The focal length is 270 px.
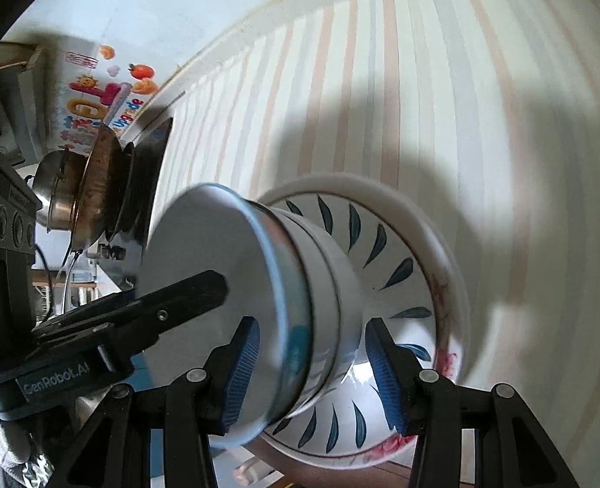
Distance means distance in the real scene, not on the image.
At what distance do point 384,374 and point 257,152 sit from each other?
252mm

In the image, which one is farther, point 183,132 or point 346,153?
point 183,132

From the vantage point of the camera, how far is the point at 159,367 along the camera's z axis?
0.462ft

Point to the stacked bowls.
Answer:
[326, 307]

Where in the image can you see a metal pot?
(73, 189)

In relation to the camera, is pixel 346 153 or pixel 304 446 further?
pixel 346 153

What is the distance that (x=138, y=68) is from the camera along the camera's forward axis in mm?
388

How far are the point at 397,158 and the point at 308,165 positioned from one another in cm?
8.1

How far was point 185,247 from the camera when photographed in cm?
15.7

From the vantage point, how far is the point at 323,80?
9.08 inches

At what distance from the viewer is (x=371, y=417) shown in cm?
13.7

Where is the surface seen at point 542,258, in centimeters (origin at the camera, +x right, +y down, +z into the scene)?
(14.2, 0.7, 11.0)

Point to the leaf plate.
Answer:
(383, 264)

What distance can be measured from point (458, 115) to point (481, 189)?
5.7 cm

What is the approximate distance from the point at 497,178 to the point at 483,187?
1.2 cm

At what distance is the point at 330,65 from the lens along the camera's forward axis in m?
0.228

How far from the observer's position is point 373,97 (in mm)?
195

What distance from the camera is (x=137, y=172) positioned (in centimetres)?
49.2

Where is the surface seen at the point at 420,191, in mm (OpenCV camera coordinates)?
(80, -36, 166)

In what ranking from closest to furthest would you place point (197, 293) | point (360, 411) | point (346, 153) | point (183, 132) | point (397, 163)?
point (197, 293)
point (360, 411)
point (397, 163)
point (346, 153)
point (183, 132)

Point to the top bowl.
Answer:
[211,238]
